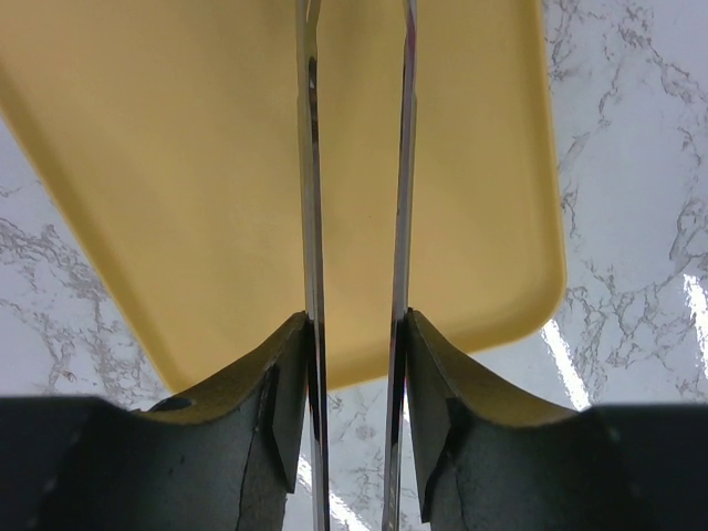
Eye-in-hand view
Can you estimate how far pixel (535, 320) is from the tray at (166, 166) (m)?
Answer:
0.202 m
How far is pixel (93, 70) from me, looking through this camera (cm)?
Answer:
17.9 cm
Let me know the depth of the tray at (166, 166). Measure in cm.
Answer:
19.7 cm
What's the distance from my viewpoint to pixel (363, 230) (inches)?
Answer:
8.5 in
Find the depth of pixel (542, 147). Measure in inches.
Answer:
8.0 in
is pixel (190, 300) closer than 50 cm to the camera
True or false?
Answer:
True
